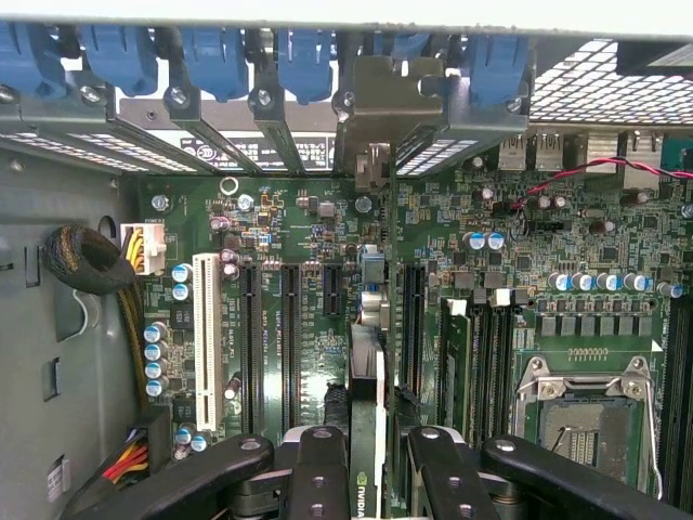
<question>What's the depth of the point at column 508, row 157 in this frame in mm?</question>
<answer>around 198 mm</answer>
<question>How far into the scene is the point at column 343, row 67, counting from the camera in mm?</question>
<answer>around 99 mm</answer>
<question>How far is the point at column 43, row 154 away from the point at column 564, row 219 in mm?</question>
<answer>around 228 mm</answer>
